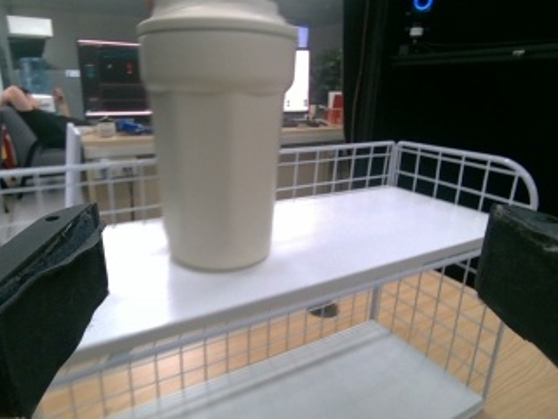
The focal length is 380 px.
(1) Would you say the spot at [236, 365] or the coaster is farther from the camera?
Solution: I can't see the coaster here.
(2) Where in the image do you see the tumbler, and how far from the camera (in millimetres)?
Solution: [218, 147], 208mm
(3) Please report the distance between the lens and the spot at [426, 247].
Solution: 283mm
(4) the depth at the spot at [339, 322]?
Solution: 528mm
